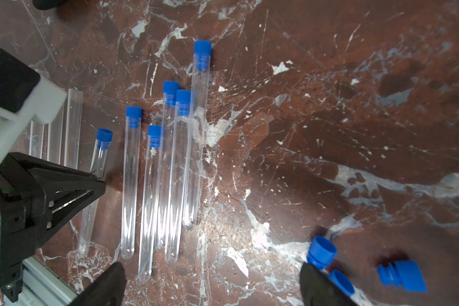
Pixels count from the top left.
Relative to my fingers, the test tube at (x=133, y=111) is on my left.
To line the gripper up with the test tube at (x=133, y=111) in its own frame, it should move 8.2 cm to the left and 3.9 cm up.
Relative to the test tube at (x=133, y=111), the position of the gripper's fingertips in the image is lower.
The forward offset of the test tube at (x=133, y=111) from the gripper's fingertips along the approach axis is 14.0 cm.
